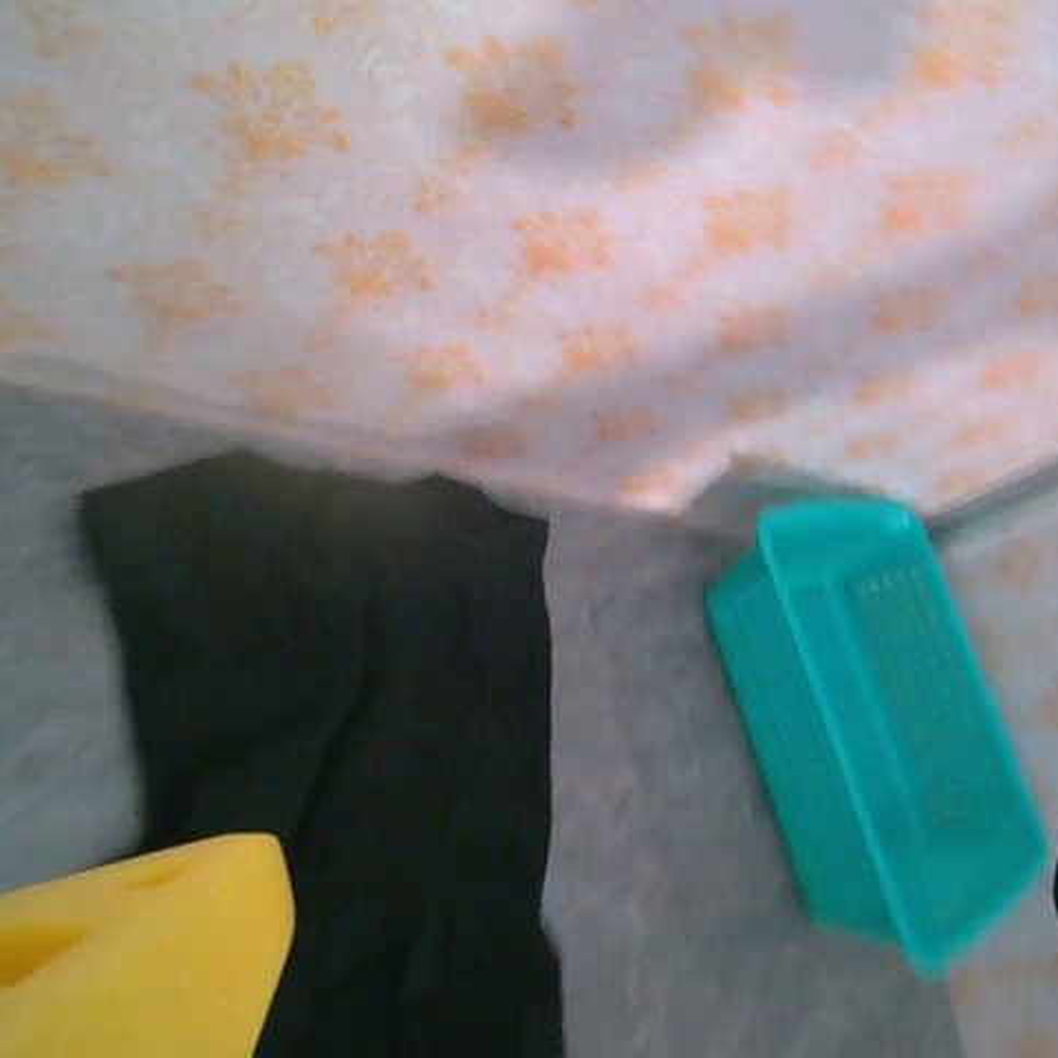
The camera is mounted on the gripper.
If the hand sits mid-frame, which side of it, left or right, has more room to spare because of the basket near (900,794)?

left

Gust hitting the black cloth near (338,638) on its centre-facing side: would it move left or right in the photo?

left

